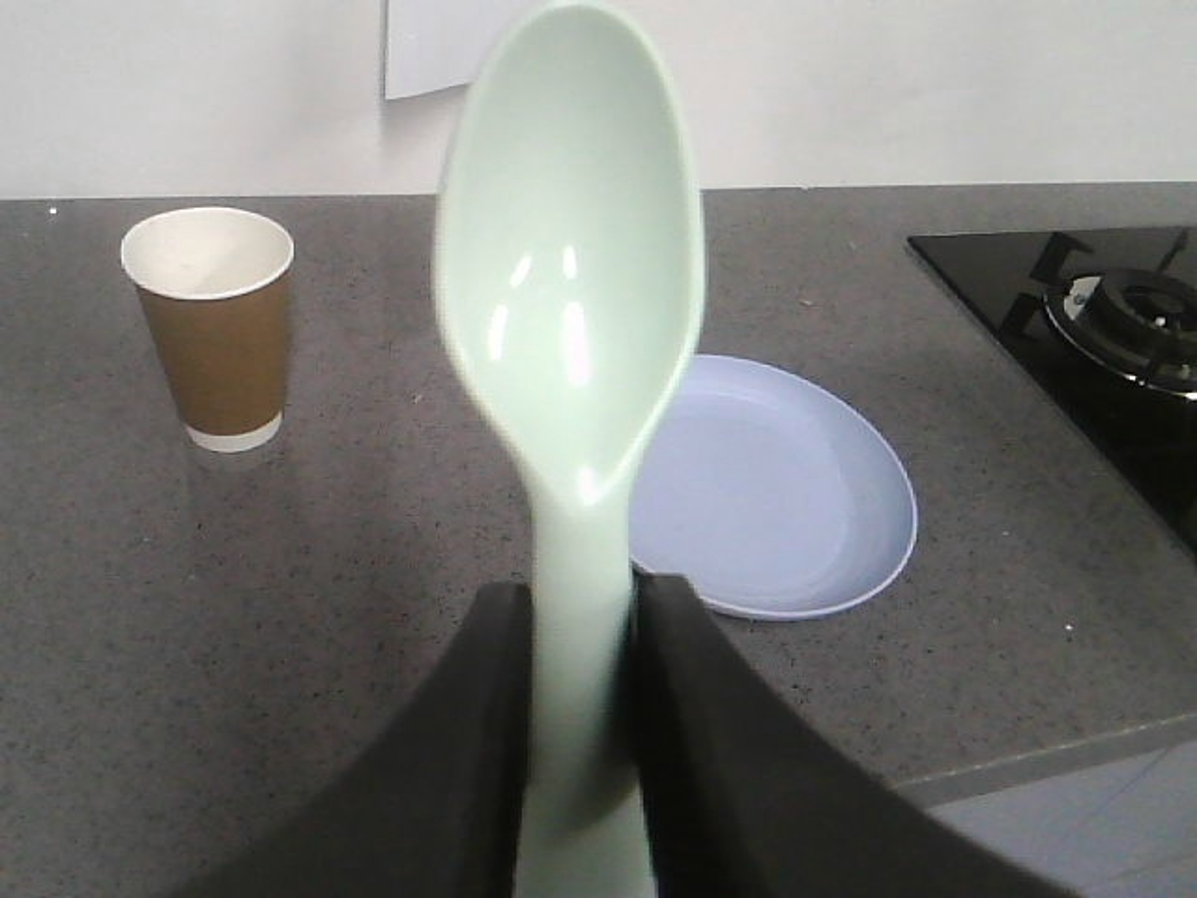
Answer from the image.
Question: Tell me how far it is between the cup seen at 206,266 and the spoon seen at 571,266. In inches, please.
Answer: 16.9 inches

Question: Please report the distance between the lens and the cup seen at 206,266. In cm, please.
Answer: 51.3 centimeters

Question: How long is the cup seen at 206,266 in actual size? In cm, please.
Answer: 13.3 centimeters

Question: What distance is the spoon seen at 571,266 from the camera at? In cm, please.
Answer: 13.9 centimeters

